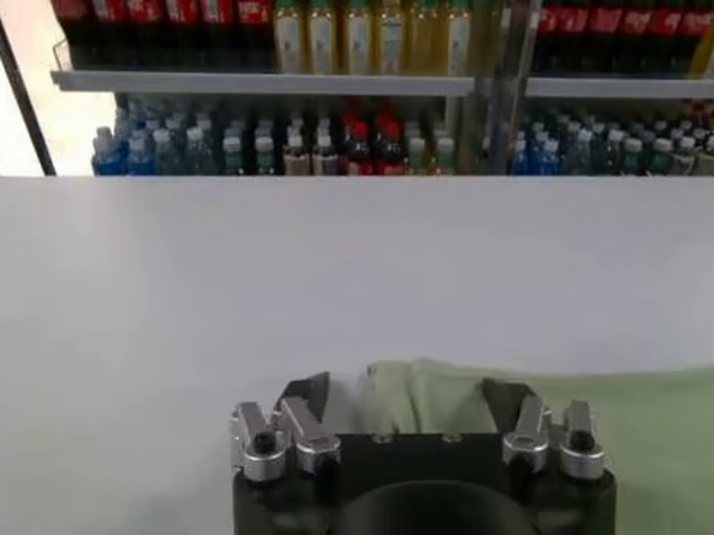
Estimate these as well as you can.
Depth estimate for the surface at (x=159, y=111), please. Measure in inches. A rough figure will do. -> 50in
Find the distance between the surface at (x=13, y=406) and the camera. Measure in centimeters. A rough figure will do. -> 22cm
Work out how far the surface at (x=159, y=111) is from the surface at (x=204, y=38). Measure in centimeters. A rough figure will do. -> 33cm
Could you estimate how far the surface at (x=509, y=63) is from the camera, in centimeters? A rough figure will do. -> 95cm
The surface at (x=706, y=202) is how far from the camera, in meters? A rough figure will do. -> 0.40m
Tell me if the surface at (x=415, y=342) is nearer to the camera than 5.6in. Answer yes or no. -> no
